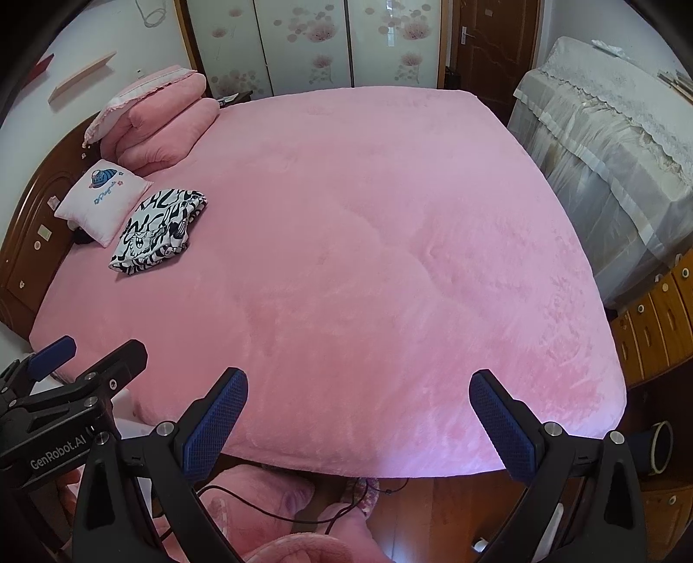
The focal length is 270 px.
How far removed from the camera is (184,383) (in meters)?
0.394

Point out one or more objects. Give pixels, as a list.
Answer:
- small white cushion (102, 198)
- pink bed (369, 260)
- folded black-and-white printed garment (159, 232)

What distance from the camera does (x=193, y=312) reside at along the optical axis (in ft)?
1.544

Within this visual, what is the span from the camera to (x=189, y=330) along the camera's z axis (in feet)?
1.477

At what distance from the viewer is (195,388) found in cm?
39.0

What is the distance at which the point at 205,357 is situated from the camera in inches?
16.55

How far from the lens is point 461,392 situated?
35.6cm

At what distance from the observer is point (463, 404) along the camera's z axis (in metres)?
0.344

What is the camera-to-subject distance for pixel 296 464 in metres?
0.334
